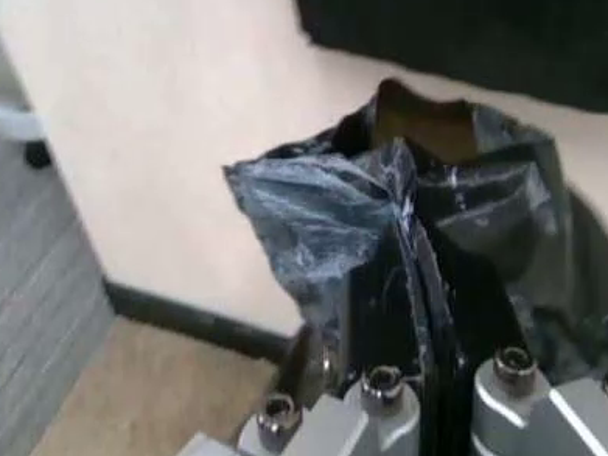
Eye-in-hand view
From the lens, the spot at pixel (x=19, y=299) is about 876 mm away.
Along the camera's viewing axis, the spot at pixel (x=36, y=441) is 714 mm out.
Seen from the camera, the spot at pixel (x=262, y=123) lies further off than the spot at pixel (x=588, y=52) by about 201 mm.
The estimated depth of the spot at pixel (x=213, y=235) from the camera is 628 mm.
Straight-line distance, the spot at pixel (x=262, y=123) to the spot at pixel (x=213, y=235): 170 mm.
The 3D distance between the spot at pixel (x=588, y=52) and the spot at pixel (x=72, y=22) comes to 474 mm.
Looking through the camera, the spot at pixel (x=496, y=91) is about 336 mm away.
